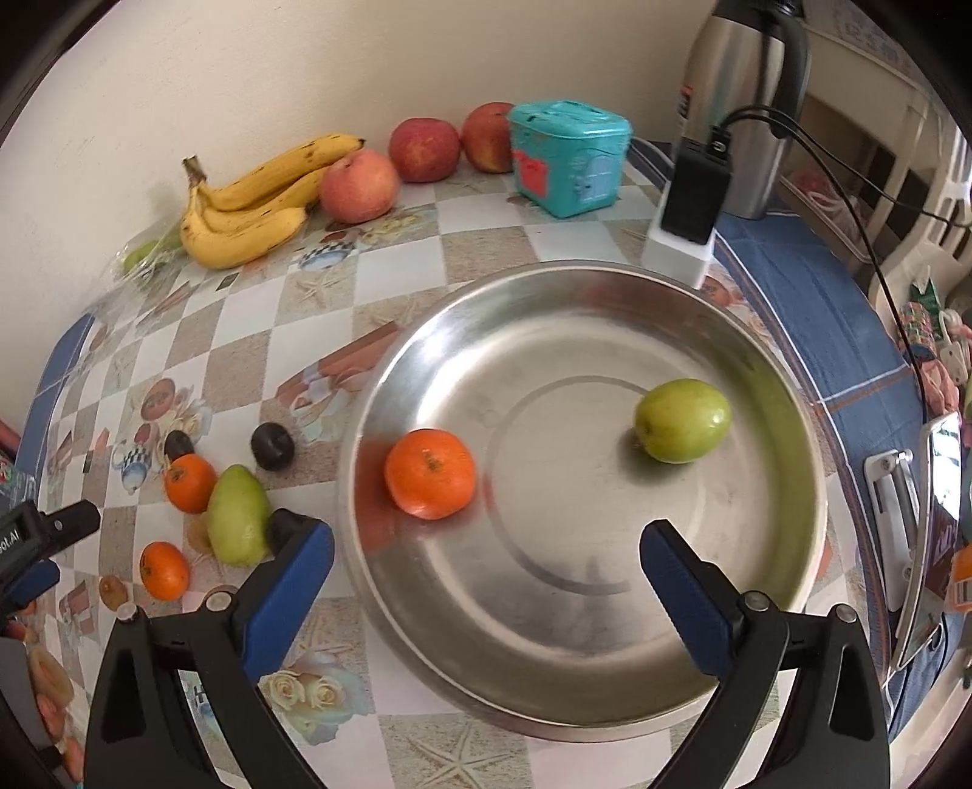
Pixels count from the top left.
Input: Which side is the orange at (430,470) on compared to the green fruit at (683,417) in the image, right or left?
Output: left
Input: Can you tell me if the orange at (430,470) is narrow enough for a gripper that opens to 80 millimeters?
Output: Yes.
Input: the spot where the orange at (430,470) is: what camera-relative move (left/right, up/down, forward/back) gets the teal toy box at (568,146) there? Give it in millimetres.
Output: 81 left, then 212 down, then 57 back
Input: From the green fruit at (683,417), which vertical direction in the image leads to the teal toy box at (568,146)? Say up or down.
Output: up
